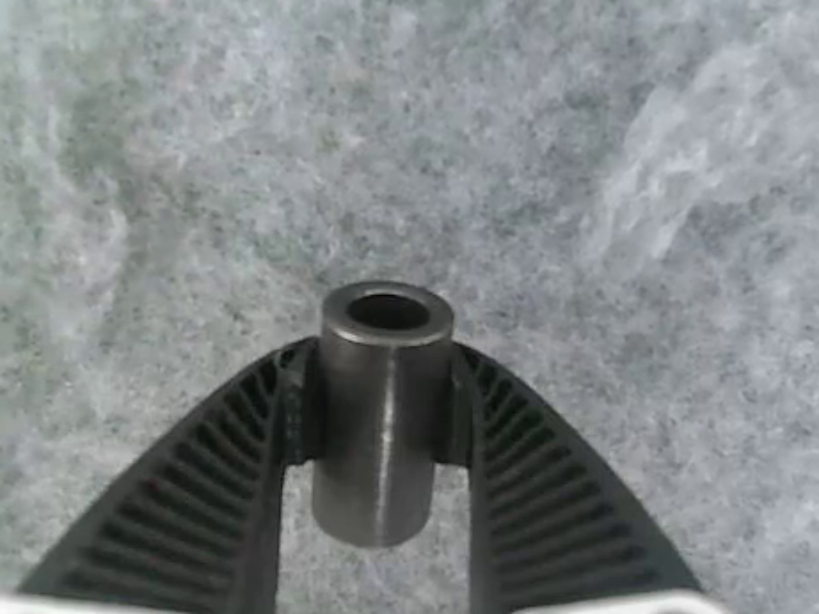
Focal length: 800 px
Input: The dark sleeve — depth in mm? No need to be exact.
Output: Around 112 mm.
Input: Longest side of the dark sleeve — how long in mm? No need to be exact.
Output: close to 39 mm
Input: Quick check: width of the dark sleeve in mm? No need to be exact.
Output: Maybe 18 mm.
